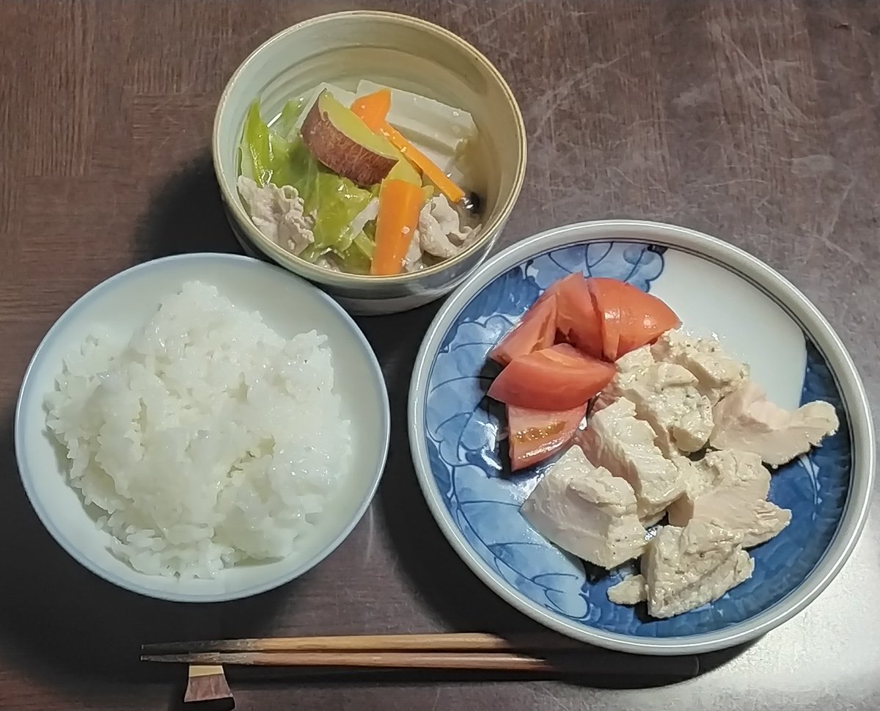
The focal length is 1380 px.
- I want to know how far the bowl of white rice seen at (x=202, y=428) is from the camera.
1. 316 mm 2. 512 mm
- 2
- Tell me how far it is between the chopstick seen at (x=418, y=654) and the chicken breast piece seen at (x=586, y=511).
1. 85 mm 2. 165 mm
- 1
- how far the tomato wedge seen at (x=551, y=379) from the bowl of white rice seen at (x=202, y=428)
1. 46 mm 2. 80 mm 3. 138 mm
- 3
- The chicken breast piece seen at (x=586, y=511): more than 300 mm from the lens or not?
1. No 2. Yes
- 2
